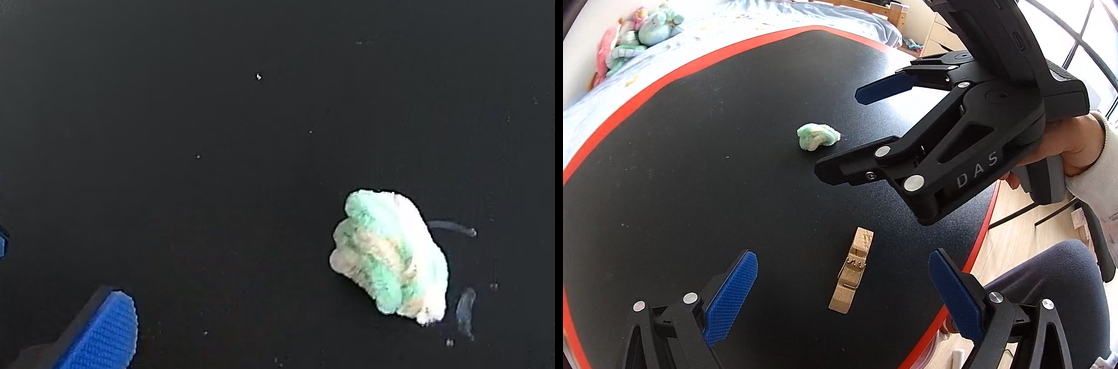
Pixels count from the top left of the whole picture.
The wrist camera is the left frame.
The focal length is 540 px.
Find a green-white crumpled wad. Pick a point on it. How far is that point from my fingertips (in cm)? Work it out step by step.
Where the fingertips would meet: pixel (359, 286), depth ~ 12.9 cm
Green-white crumpled wad: pixel (392, 255), depth ~ 12.9 cm
Forward = object depth - fingertip depth = 12.9 - 12.9 = 0.0 cm
Right of the fingertips ~ 0.8 cm
Down from the fingertips ~ -0.8 cm
Straight-line distance = sqrt(forward**2 + right**2 + down**2) = sqrt(0.0**2 + 0.8**2 + (-0.8)**2) = 1.1 cm
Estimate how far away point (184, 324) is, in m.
0.14
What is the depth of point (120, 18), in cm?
21.4
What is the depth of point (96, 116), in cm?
18.6
